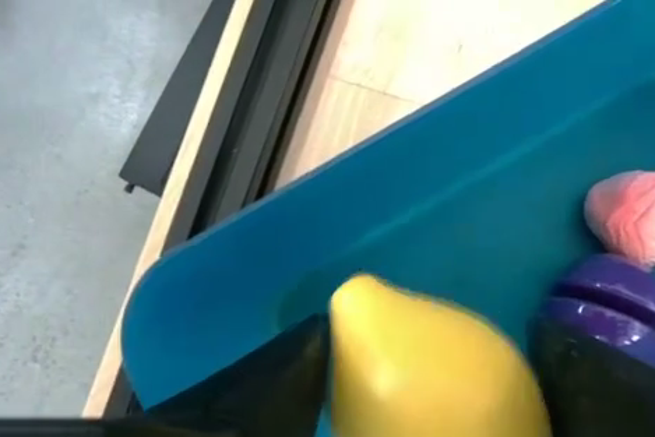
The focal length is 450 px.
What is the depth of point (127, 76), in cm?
105.6
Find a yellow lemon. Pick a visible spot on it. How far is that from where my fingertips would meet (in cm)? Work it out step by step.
Where the fingertips would meet: at (433, 335), depth ≈ 11.0 cm
Yellow lemon: at (440, 427), depth ≈ 7.0 cm
Forward = object depth - fingertip depth = 7.0 - 11.0 = -4.0 cm
Right of the fingertips ≈ -0.2 cm
Down from the fingertips ≈ 0.8 cm
Straight-line distance = √(forward² + right² + down²) = √((-4.0)² + (-0.2)² + 0.8²) = 4.1 cm
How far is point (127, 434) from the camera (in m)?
0.036
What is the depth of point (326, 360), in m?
0.098
